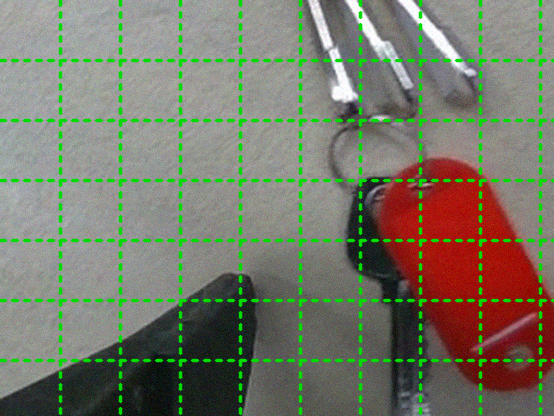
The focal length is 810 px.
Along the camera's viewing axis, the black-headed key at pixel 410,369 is 15.6cm out.
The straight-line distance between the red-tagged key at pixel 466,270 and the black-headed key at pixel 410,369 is 2.3cm.
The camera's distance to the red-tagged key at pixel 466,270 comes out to 14.8cm.
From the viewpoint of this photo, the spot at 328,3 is 14.4cm away.
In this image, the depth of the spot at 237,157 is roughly 15.4cm.
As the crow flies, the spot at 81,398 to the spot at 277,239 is 6.8cm.
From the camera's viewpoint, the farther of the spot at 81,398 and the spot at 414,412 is the spot at 414,412.
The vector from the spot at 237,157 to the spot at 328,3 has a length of 3.3cm.
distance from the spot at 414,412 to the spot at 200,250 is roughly 5.2cm
